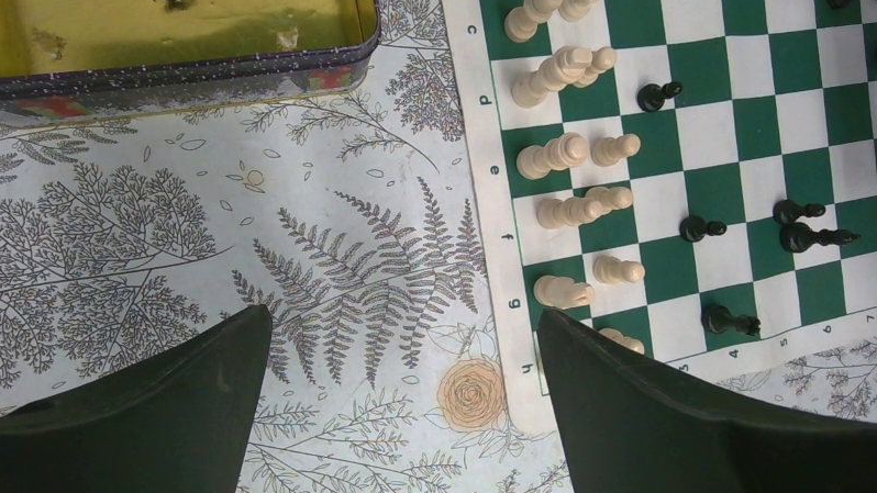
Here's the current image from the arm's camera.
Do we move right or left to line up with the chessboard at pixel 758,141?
Right
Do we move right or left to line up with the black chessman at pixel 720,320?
Right
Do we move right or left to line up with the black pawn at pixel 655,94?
Right
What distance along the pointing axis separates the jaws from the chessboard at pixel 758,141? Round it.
About 16 centimetres
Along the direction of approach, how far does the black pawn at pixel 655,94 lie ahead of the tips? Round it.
About 16 centimetres
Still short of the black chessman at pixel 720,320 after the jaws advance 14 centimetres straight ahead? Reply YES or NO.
NO
